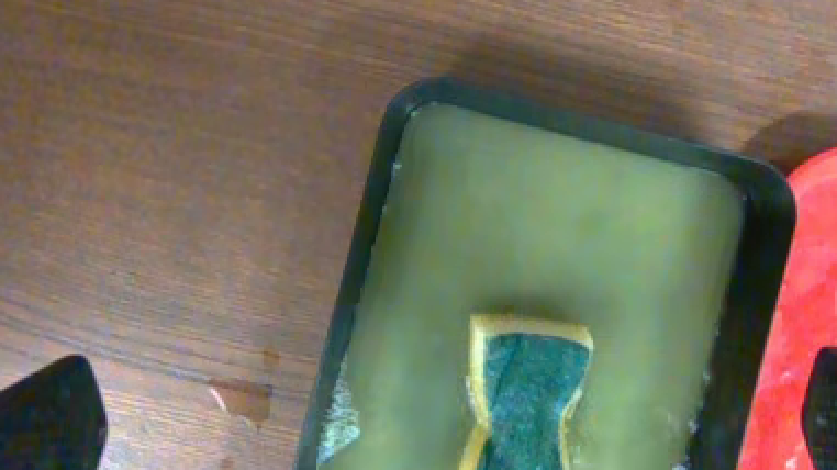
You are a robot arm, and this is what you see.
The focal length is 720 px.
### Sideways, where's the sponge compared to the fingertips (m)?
right 0.033

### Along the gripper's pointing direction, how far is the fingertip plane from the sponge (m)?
0.173

